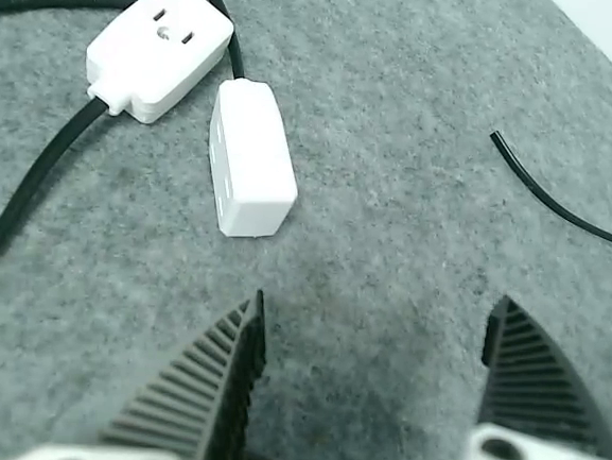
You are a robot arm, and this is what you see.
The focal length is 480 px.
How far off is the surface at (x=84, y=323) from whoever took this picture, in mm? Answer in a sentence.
The surface at (x=84, y=323) sits about 144 mm away.
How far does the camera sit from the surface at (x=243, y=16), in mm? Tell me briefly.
Roughly 214 mm from the viewpoint.
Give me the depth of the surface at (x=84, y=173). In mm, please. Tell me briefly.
Approximately 159 mm.
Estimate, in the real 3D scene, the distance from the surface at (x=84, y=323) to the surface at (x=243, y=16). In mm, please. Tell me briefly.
Somewhere around 146 mm.
